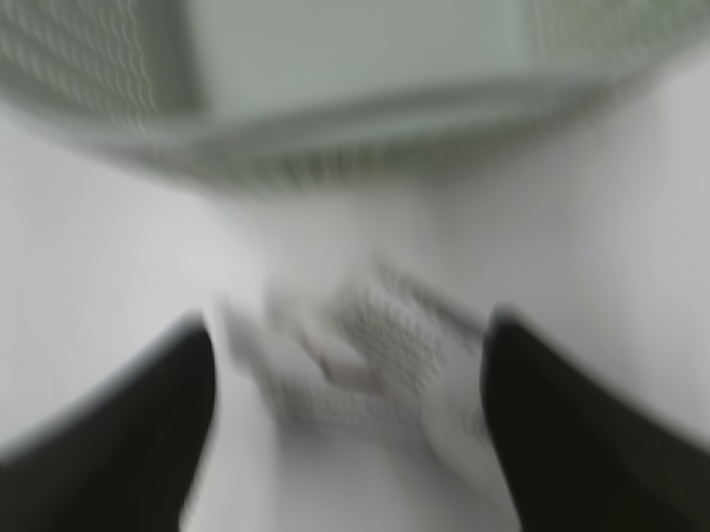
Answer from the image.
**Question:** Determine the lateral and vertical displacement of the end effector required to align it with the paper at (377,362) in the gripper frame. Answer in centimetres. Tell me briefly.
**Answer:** It needs 0.8 cm to the right and 2.3 cm down.

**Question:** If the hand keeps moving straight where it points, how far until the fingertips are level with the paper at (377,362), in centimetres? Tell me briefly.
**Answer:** Roughly 3.0 cm ahead of the tips.

